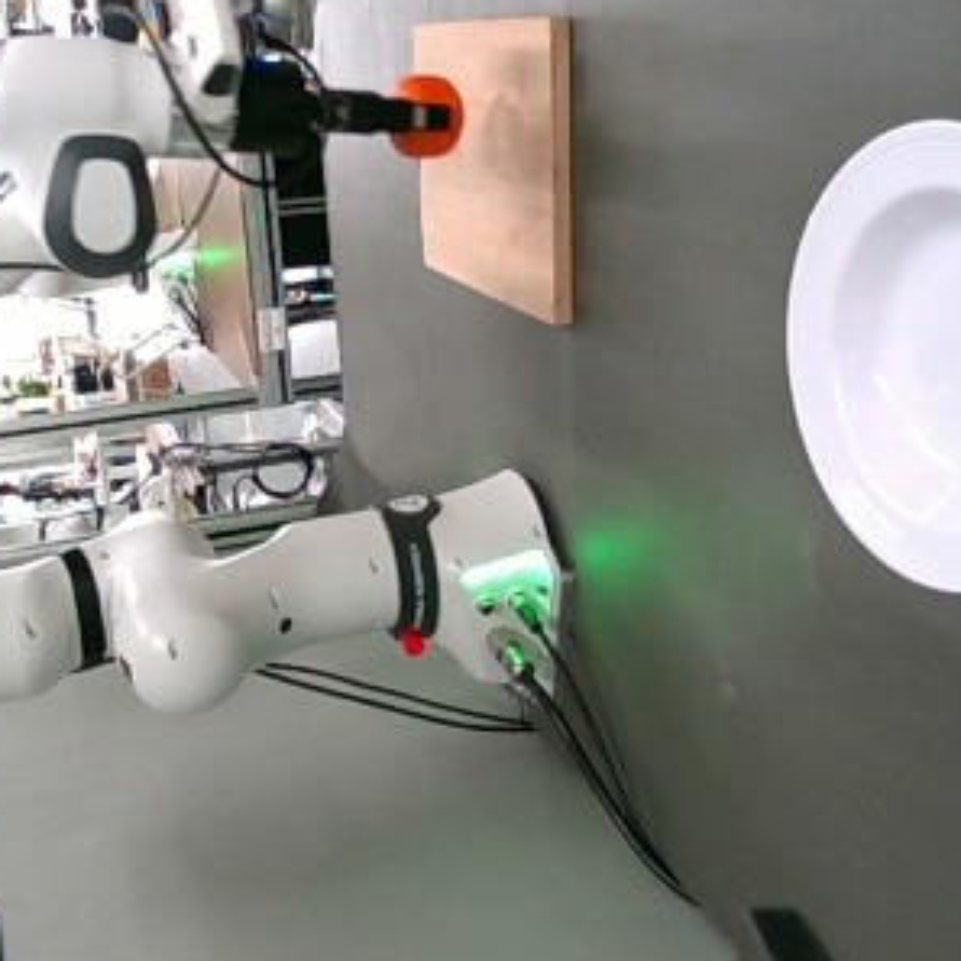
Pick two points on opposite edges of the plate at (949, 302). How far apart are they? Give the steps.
Real size ≈ 21.3 cm
Edge pixels: (952, 124), (952, 590)
Size in pixels = 590 − 124 = 466 px
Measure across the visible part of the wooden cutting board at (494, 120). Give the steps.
Real size ≈ 23.4 cm
Edge pixels: (491, 22), (500, 300)
Size in pixels = √((500 − 491)² + (300 − 22)²) = 278 px
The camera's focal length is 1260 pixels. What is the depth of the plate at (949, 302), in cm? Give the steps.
Distance from the camera = focal length × real size / size in pixels = 1260 × 21.3 / 466 = 57.6 cm
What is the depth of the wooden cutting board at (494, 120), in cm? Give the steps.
Distance from the camera = focal length × real size / size in pixels = 1260 × 23.4 / 278 = 106.1 cm
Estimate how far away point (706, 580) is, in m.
0.880
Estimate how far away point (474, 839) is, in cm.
106.3
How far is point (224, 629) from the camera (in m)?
1.006
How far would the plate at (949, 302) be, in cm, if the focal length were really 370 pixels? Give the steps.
Distance from the camera = focal length × real size / size in pixels = 370 × 21.3 / 466 = 16.9 cm
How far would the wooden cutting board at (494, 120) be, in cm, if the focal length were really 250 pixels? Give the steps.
Distance from the camera = focal length × real size / size in pixels = 250 × 23.4 / 278 = 21.0 cm
